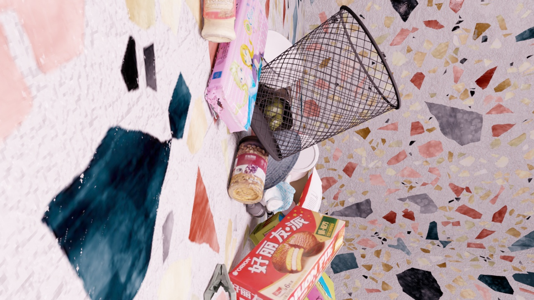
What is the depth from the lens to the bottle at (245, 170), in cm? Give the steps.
Edge pixels: (254, 136), (243, 203)
Actual span parallel to the image plane ≈ 11.5 cm
Span in the image = √((254 - 243)² + (203 - 136)²) = 68 px
Focal length ≈ 380 px
Depth = focal length × actual span / span in the image = 380 × 11.5 / 68 = 64.3 cm
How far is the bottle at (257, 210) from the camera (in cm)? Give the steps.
Edge pixels: (246, 209), (266, 209)
Actual span parallel to the image plane ≈ 4.2 cm
Span in the image = 266 - 246 = 20 px
Depth = focal length × actual span / span in the image = 380 × 4.2 / 20 = 79.8 cm
